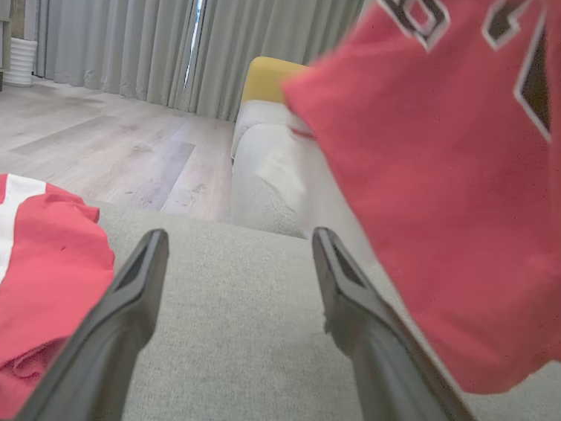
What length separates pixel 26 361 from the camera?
16.7cm

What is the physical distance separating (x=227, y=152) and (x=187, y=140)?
0.297 metres

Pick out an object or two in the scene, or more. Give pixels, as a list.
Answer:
- yellow pillow [271,76]

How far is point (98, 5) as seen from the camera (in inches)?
122.69

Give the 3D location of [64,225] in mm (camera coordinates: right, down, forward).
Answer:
(-160, 11, 253)

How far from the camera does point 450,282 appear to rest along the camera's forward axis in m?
0.173

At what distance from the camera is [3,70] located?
7.496 ft

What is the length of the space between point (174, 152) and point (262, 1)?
6.710ft

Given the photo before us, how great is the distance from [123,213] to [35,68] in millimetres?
3761

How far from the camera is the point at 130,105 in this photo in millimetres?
3003

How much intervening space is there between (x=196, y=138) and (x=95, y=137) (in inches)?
29.78

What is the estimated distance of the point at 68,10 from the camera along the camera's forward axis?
10.125 feet

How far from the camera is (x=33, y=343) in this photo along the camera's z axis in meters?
0.167

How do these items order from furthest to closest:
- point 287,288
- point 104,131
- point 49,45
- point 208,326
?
point 49,45
point 104,131
point 287,288
point 208,326

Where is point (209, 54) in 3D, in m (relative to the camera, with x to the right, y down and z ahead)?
(-0.667, -1.481, 3.391)

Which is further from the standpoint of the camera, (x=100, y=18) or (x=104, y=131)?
(x=100, y=18)

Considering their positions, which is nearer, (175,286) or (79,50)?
(175,286)

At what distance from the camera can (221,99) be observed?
3.547 metres
